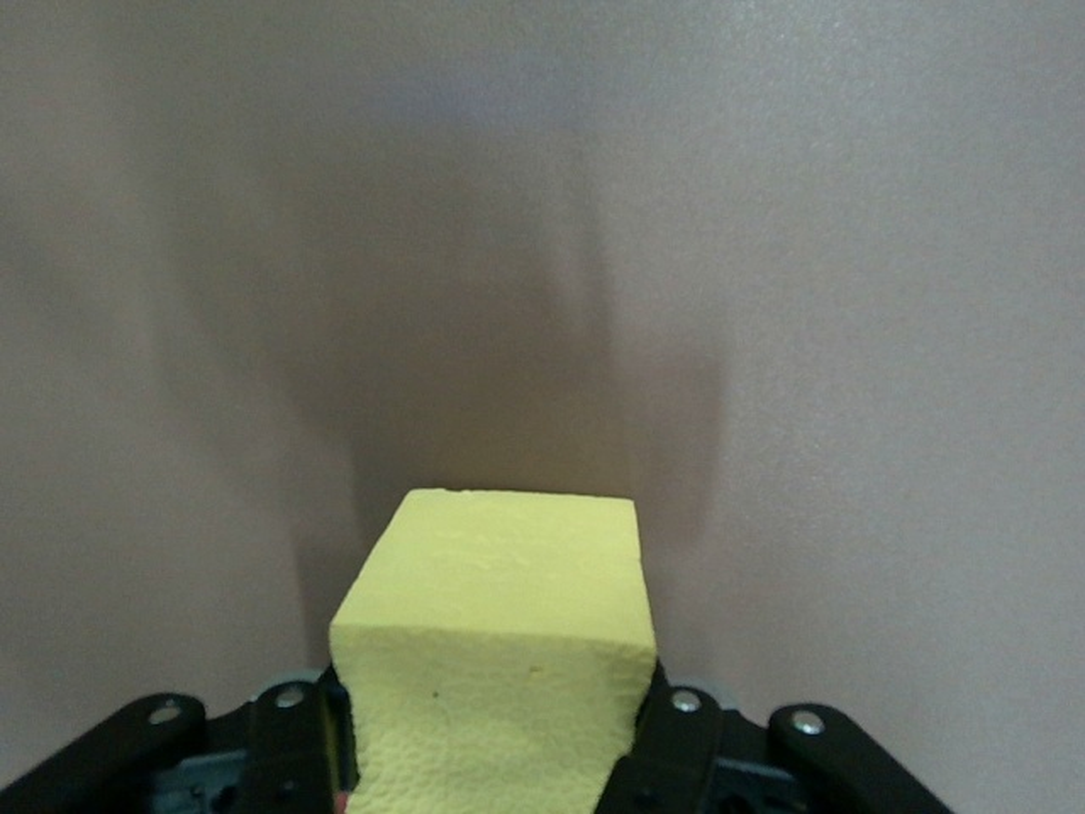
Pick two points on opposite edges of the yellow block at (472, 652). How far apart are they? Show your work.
Actual span ≈ 5.6 cm
Edges: (333, 652), (655, 652)
Span in the image = 655 - 333 = 322 px
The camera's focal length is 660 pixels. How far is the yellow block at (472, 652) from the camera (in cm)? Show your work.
Depth = focal length · actual span / span in the image = 660 · 5.6 / 322 = 11.5 cm
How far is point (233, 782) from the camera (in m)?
0.104
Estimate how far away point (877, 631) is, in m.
0.169
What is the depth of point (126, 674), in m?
0.203
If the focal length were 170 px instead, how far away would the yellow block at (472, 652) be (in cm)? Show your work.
Depth = focal length · actual span / span in the image = 170 · 5.6 / 322 = 3.0 cm
